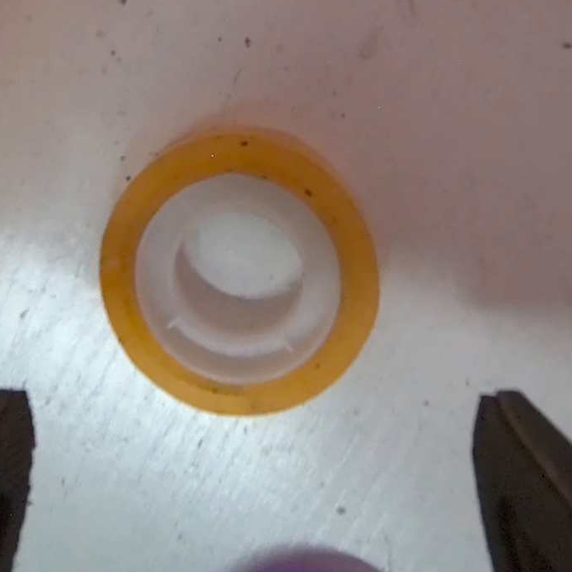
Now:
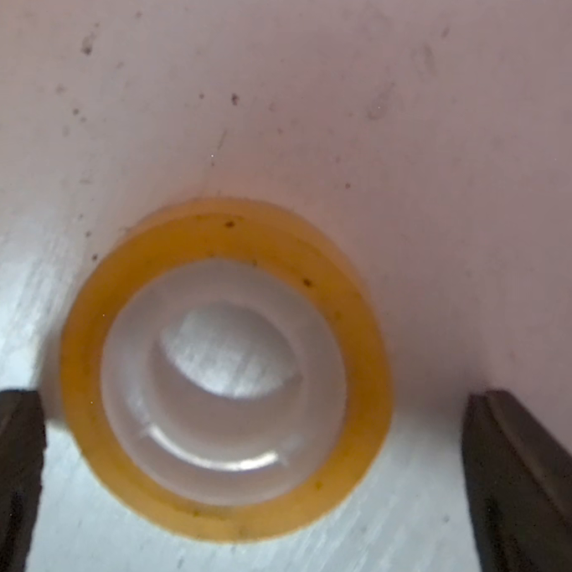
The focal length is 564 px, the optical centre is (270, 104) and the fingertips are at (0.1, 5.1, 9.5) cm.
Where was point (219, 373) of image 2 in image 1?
[234, 273]
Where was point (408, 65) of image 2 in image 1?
[394, 12]
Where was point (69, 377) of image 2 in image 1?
[108, 276]
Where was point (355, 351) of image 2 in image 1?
[349, 253]
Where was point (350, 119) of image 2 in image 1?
[345, 58]
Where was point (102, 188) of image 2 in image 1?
[135, 118]
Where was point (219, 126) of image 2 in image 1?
[234, 65]
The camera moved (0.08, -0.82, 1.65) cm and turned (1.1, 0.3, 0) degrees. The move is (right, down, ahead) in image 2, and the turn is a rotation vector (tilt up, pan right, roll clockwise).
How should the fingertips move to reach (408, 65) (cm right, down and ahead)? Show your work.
Match in image 1: (394, 12)
Lens distortion: small, but non-square pixels can throw off triangulation
Estimated depth: about 8.7 cm
Right of the camera = (x - centre x) * depth / focal length = (408 - 270) * 8.7 / 564 = 2.1 cm
Down from the camera = (y - centre y) * depth / focal length = (65 - 104) * 8.7 / 564 = -0.6 cm
From the fingertips = (right, down, depth) - fingertips = (2.1, -0.6, 8.7) - (0.1, 5.1, 9.5) = (2.0, -5.7, -0.8) cm
Between the fingers? no
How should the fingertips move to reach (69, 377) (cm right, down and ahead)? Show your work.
Match in image 1: (108, 276)
Lens distortion: small
With the camera's turn undone = (108, 276) rotated by (-1.1, -0.3, 0) degrees = (104, 288)
Disparity in y = 288 - 377 = -89 px
Pixels from centre = 288 - 104 = 184 px
Depth = (focal length * move down - pixels from centre * move ahead) / disparity = (564 * (-0.82) - 184 * 1.65) / (-89) = (-462.48 - 303.6) / (-89) = -766.08 / (-89) = 8.6 cm
Right of the camera: about -3.1 cm
Down from the camera: about 3.9 cm
From the fingertips = (right, down, depth) - fingertips = (-3.1, 3.9, 8.6) - (0.1, 5.1, 9.5) = (-3.2, -1.2, -0.9) cm
Between the fingers? maybe
